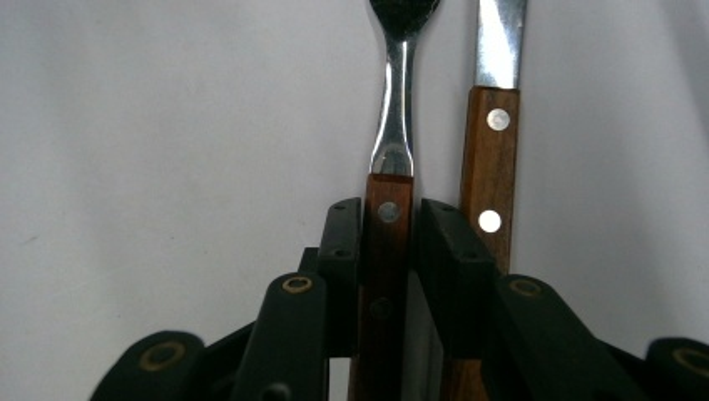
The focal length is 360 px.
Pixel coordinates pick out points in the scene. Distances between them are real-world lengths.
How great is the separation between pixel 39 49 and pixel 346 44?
0.318ft

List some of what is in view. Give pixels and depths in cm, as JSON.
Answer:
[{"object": "fork", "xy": [390, 157], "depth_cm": 10.7}, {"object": "knife", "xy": [490, 142], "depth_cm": 9.8}]

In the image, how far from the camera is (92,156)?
11.3cm

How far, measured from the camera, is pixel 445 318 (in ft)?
0.23

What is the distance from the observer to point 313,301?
6.0 centimetres

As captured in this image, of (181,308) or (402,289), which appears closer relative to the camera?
(402,289)

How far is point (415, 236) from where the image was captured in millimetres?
92

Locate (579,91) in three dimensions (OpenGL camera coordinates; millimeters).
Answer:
(66, 32, -106)

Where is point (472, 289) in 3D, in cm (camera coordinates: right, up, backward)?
(2.1, -1.6, -6.5)

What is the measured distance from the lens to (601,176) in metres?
0.11

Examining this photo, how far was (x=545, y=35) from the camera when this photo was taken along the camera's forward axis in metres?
0.11

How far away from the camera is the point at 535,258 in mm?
107

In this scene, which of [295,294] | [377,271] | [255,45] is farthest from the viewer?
[255,45]

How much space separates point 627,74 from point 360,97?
0.08 metres

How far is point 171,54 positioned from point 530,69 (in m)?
0.11

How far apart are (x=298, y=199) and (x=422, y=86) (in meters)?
0.05

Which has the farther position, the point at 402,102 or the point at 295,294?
the point at 402,102

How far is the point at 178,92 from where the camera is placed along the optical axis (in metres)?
0.11
